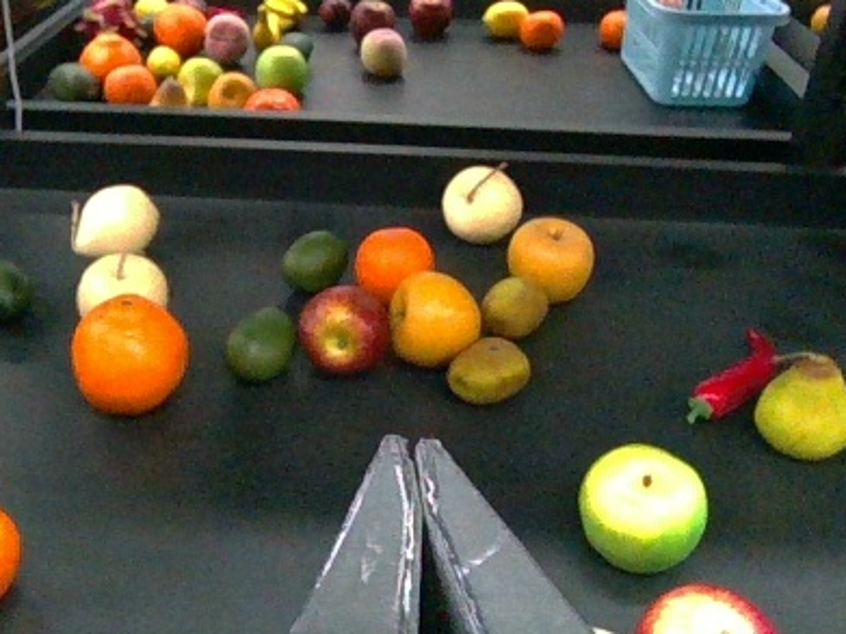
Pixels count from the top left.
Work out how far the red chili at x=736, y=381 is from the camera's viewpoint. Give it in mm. 738 millimetres
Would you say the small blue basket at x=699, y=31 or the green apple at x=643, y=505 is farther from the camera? the small blue basket
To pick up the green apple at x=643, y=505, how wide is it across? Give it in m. 0.084 metres
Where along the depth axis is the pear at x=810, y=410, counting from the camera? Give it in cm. 66.2 centimetres
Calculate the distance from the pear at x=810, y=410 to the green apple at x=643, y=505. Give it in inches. 7.6 inches
